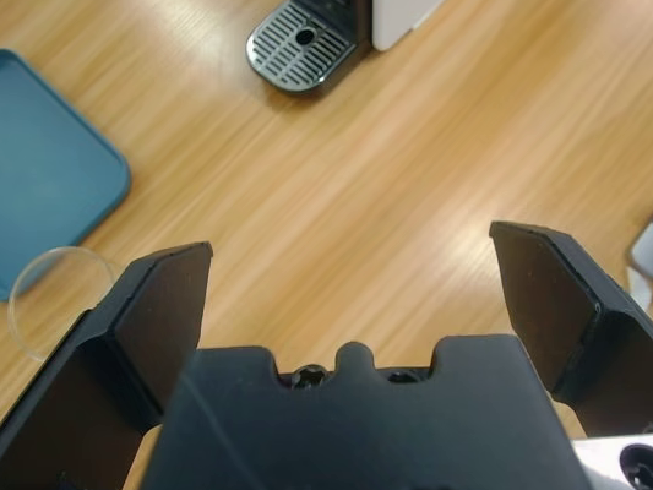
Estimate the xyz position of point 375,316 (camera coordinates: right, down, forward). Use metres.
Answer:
(0.039, 0.058, 0.287)

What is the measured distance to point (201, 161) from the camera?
0.34 m

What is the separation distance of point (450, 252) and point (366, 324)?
9.0cm

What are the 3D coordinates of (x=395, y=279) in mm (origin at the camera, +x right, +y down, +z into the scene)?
(56, 29, 293)

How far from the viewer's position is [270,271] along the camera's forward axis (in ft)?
1.01

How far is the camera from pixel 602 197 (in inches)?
11.31

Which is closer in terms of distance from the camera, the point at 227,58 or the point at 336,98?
the point at 336,98

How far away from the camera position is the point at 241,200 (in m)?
0.33

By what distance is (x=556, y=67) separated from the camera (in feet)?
1.06

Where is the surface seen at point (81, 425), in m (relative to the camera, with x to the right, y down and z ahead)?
(-0.048, 0.035, 0.073)

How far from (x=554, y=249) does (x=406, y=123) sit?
26.4 centimetres

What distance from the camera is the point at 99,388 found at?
7.8 cm

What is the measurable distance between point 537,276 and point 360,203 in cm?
22.5

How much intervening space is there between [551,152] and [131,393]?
1.123 feet

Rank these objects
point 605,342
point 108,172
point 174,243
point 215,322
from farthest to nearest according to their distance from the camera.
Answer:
point 108,172 > point 174,243 > point 215,322 > point 605,342

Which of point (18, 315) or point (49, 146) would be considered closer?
point (18, 315)

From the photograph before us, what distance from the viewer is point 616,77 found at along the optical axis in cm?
31.3

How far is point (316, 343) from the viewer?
0.29 m

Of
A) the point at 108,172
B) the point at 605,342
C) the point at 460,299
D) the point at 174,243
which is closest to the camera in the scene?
the point at 605,342

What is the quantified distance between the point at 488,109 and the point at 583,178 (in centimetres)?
10.1

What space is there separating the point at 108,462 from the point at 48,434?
0.02 meters

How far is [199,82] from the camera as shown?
0.36 m
